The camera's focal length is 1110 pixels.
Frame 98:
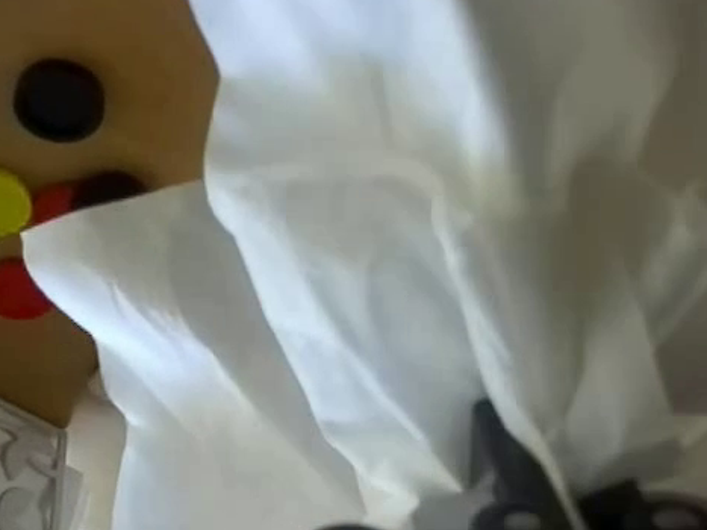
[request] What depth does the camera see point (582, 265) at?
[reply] approx. 14.9 cm
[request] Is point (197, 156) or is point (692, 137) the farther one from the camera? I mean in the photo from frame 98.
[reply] point (197, 156)
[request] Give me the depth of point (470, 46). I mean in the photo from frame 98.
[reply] approx. 14.5 cm
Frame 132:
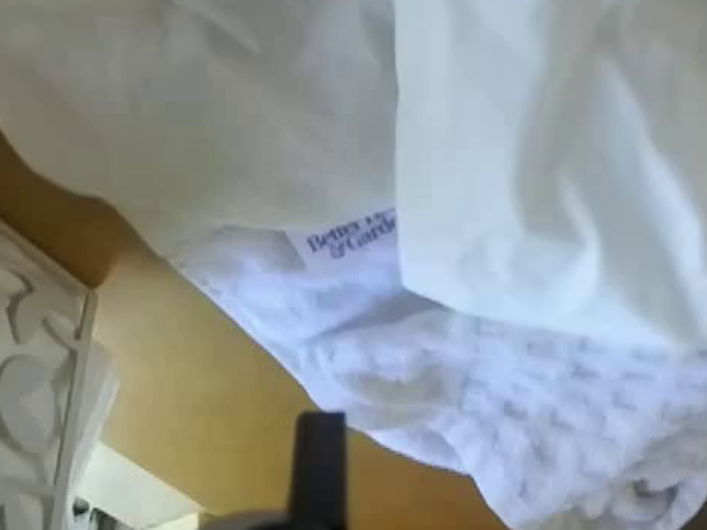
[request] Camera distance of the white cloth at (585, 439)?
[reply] approx. 40.3 cm
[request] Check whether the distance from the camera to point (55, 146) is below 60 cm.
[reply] yes
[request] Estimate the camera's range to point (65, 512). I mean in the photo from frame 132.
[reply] approx. 33.9 cm
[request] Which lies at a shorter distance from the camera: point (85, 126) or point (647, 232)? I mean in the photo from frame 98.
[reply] point (647, 232)
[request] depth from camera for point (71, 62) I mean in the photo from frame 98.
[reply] approx. 39.3 cm
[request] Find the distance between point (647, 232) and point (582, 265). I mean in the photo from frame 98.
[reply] approx. 1.1 cm
